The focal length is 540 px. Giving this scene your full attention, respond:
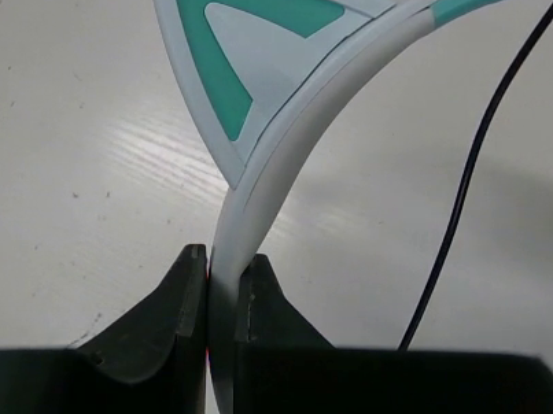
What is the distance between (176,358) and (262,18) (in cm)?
7.6

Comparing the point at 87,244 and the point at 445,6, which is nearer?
the point at 445,6

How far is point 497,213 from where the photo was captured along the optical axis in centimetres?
37.9

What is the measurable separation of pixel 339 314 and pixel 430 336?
6.3 centimetres

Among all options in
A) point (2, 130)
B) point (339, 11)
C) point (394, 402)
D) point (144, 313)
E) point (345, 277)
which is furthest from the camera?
point (2, 130)

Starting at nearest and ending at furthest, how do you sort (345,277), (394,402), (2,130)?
(394,402) < (345,277) < (2,130)

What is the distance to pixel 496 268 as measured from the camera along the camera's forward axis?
37.6 cm

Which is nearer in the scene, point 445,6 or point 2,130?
point 445,6

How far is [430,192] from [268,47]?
0.947 feet

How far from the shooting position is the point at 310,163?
0.391 metres

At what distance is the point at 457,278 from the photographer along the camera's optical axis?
0.378 meters

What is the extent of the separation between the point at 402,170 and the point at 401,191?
1.5 cm

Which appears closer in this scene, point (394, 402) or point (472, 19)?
point (394, 402)

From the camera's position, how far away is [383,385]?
0.033 meters

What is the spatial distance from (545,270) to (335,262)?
142 millimetres

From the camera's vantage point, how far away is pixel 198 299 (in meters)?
0.102

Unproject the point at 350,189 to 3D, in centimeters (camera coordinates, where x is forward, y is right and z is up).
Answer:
(38.7, 5.2, 1.2)

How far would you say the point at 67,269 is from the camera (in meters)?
0.398

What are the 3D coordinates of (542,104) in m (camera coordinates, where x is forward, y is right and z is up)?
(0.382, 0.185, 0.071)

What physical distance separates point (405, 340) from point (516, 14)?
244 millimetres

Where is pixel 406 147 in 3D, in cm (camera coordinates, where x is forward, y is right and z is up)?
(38.7, 9.2, 4.2)

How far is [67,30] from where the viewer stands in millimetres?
411

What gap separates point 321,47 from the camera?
0.117 m
